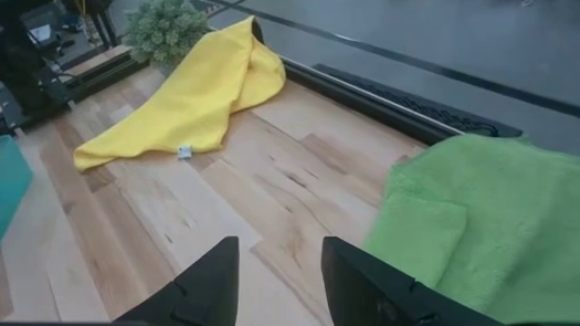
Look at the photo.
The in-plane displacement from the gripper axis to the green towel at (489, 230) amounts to 20.9 cm to the right and 9.3 cm down.
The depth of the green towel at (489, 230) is 32.1 cm.
